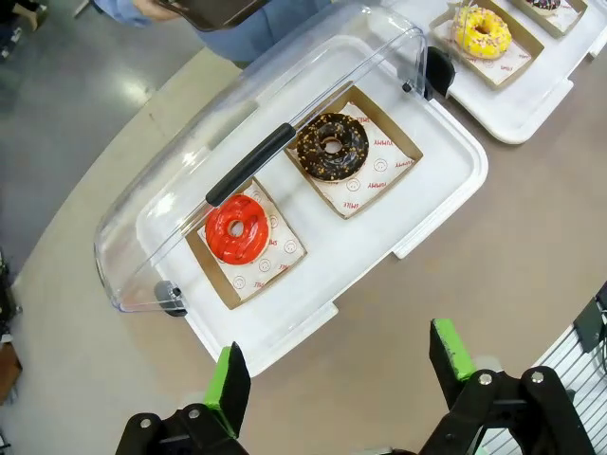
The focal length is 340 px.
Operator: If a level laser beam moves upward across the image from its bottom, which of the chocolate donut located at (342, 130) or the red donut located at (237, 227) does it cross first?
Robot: the red donut
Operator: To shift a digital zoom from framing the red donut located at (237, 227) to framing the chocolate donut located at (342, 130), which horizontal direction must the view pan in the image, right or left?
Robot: right
